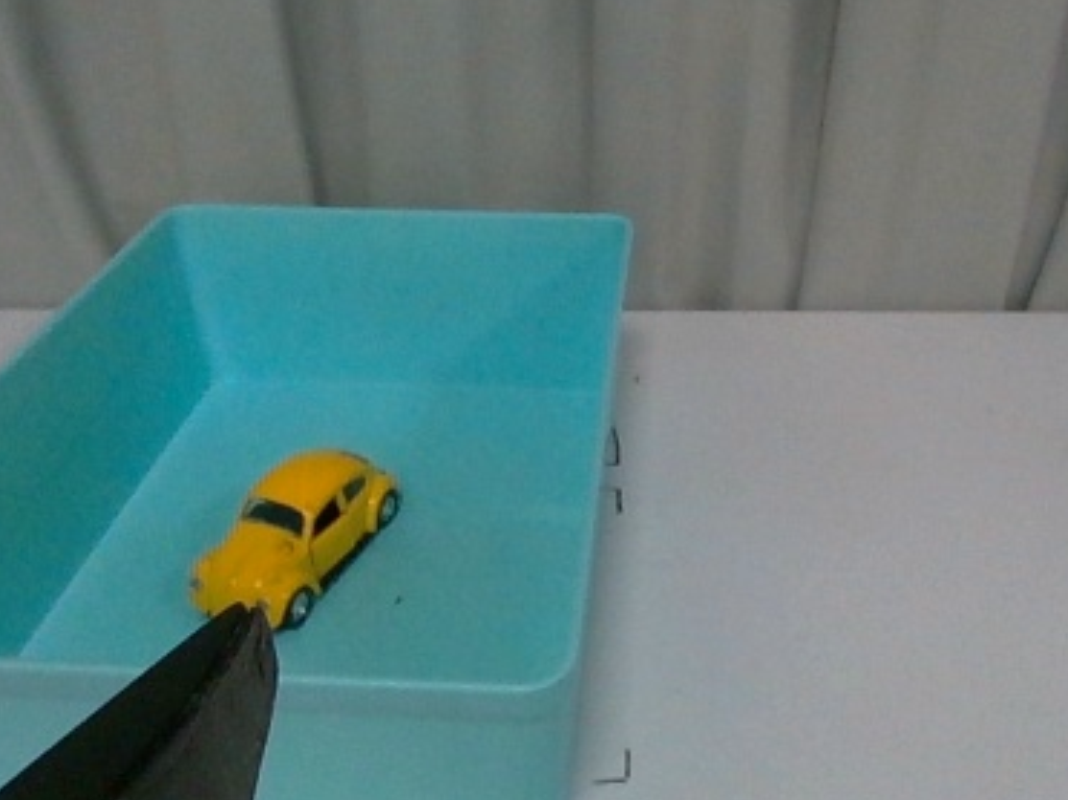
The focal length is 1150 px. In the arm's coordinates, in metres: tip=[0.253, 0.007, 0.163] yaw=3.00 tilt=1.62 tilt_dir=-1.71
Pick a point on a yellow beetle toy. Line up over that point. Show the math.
Yellow beetle toy: at (295, 533)
Spot straight below the gripper: below the picture
Error right in the picture ≈ -0.127 m
Error up in the picture ≈ 0.279 m
Picture right, in the arm's axes = (cos(yaw), sin(yaw)) = (cos(3.00), sin(3.00)) = (-0.990, 0.141)
Picture up, in the arm's axes = (-sin(yaw), cos(yaw)) = (-0.141, -0.990)
Move = error right * picture right + error up * picture up = -0.127 * (-0.990, 0.141) + 0.279 * (-0.141, -0.990) = (0.086, -0.294) m
New position = tip + move = (0.253, 0.007) + (0.086, -0.294) = (0.339, -0.287) m
Length of the move = sqrt(0.086^2 + (-0.294)^2) = 0.306 m
Lined up to begin with (within 0.02 m)? 0.306 >= 0.02, so no
